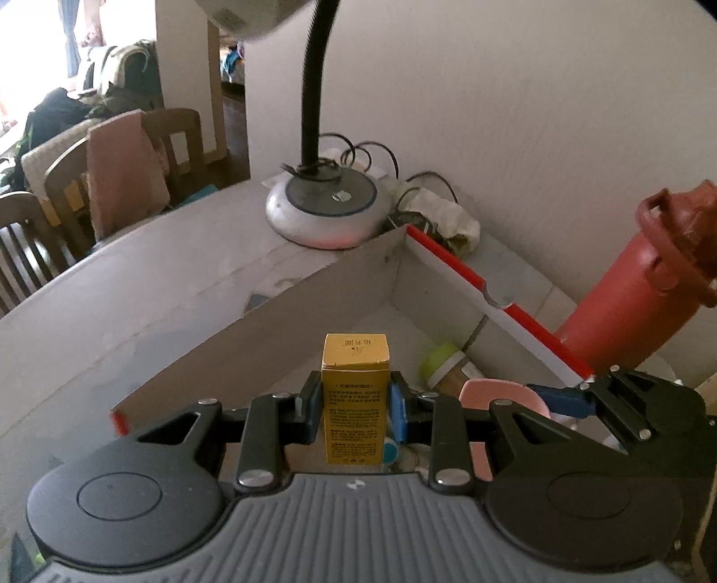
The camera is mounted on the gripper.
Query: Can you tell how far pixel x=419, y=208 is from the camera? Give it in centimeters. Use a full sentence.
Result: Measured from the camera, pixel x=419, y=208 is 45.5 cm away.
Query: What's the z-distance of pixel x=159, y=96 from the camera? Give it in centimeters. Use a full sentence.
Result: Pixel x=159, y=96 lies at roughly 129.0 cm from the camera.
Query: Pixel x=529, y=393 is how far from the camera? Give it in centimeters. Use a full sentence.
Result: Pixel x=529, y=393 sits 18.8 cm from the camera.
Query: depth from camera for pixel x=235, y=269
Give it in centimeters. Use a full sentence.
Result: Pixel x=235, y=269 sits 36.8 cm from the camera.
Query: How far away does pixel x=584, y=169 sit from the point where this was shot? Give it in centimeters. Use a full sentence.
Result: Measured from the camera, pixel x=584, y=169 is 34.2 cm away.
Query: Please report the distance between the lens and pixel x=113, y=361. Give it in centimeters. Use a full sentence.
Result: The distance between the lens and pixel x=113, y=361 is 27.5 cm.
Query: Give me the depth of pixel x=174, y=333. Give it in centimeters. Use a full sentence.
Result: Pixel x=174, y=333 sits 30.6 cm from the camera.
